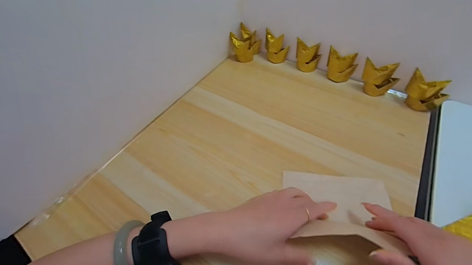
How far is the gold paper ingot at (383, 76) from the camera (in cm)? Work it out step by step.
Edge pixels: (369, 58), (370, 95)
Physical size ≈ 7.9 cm
Apparent size = √((370 - 369)² + (95 - 58)²) = 37 px
Focal length ≈ 210 px
Depth = focal length × physical size / apparent size = 210 × 7.9 / 37 = 44.8 cm
